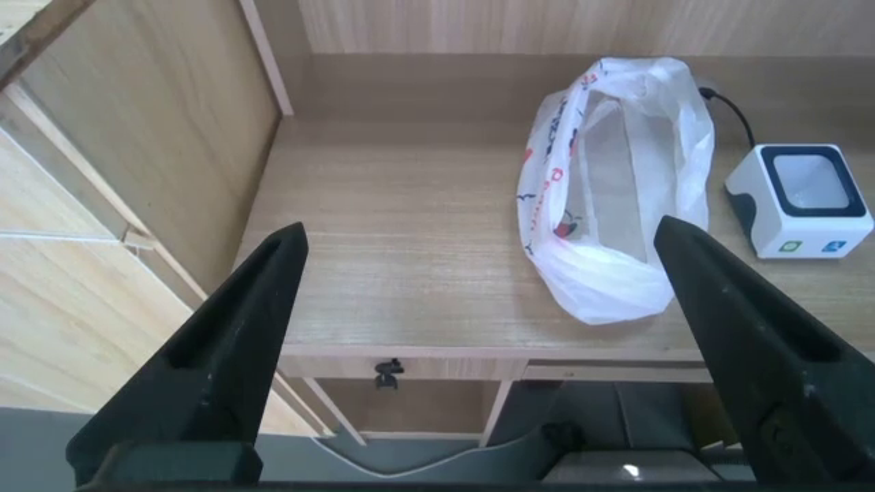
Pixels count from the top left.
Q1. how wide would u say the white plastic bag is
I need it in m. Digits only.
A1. 0.193

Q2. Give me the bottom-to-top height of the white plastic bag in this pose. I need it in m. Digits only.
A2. 0.098

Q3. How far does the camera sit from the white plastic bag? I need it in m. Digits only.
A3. 0.570

